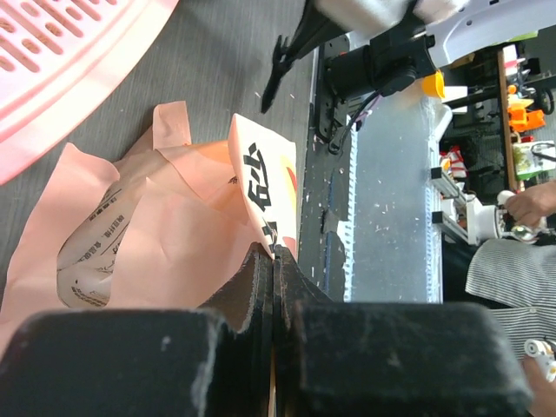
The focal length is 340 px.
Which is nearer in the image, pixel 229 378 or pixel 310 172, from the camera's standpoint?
pixel 229 378

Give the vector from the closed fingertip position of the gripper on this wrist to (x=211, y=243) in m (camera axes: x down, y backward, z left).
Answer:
(-0.004, 0.000, 0.026)

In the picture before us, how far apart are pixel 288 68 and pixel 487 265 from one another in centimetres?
83.7

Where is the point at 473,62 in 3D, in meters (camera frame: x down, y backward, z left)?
(-1.402, -3.209, -1.847)

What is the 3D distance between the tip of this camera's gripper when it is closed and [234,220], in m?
0.022

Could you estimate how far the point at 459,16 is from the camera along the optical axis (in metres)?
0.369

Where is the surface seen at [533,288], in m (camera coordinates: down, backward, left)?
(0.186, -0.800, -0.605)

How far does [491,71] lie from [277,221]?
3.752 m

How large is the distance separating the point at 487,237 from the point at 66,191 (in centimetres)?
107.6

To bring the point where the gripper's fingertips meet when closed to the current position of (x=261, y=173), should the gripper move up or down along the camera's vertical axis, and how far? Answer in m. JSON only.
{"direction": "up", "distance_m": 0.033}

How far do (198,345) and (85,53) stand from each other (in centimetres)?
16.2

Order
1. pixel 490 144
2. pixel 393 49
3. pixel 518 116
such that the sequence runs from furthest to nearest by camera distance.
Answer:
1. pixel 490 144
2. pixel 518 116
3. pixel 393 49

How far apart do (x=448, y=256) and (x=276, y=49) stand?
0.848 metres

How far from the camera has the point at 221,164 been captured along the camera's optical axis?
0.194m

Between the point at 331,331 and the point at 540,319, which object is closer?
the point at 331,331

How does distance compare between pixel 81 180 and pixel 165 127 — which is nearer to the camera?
pixel 81 180

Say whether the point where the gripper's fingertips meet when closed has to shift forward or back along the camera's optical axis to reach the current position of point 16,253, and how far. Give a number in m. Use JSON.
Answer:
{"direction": "forward", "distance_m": 0.044}

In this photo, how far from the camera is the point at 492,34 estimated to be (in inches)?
14.29

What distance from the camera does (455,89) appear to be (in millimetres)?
3246

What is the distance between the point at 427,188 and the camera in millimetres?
817

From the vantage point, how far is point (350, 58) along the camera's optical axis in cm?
46.0

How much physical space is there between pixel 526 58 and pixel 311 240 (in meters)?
3.636

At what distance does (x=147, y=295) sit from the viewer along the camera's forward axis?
0.142 m

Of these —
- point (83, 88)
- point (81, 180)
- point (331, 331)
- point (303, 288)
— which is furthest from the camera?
point (81, 180)

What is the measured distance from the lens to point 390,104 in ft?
2.245

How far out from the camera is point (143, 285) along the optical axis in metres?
0.144

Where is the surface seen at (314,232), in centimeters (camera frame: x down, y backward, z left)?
(2.8, -43.8, -4.6)
